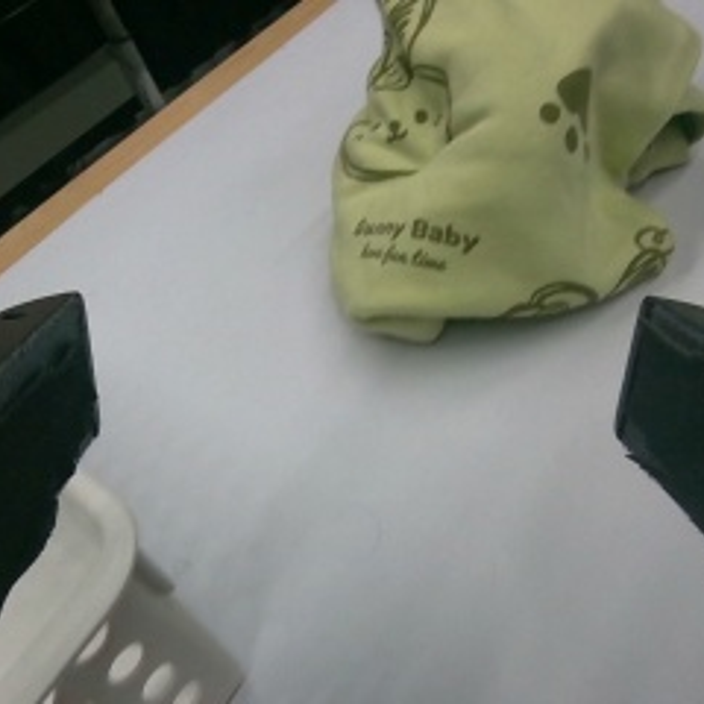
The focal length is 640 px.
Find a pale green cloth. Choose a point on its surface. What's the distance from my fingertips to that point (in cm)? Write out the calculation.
Where the fingertips would meet: at (371, 388), depth ≈ 11.2 cm
Pale green cloth: at (535, 104), depth ≈ 19.6 cm
Ahead = object depth - fingertip depth = 19.6 - 11.2 = 8.4 cm
Right of the fingertips ≈ 5.9 cm
Down from the fingertips ≈ -8.3 cm
Distance = sqrt(ahead^2 + right^2 + down^2) = sqrt(8.4^2 + 5.9^2 + (-8.3)^2) = 13.2 cm
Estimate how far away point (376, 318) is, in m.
0.231
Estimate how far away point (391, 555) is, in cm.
18.9
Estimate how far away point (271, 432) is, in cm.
23.8
